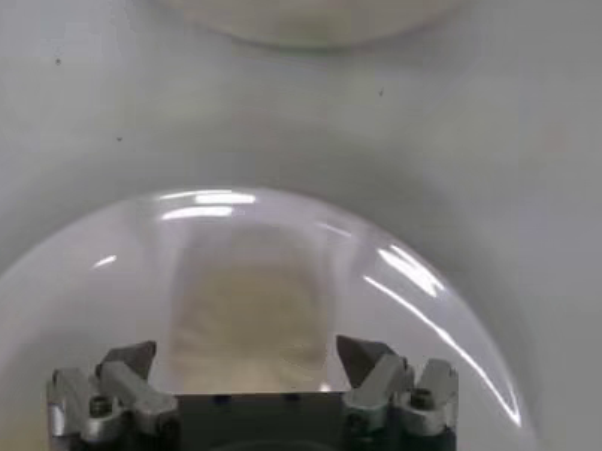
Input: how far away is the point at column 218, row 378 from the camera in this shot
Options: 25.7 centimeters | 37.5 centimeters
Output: 25.7 centimeters
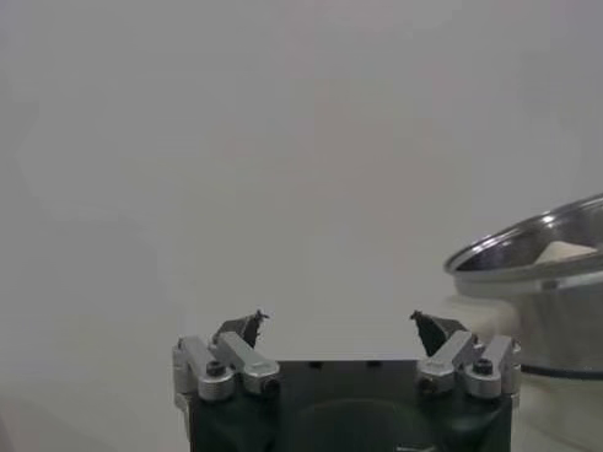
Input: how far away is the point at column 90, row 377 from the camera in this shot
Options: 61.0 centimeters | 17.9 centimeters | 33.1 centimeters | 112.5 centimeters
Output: 61.0 centimeters
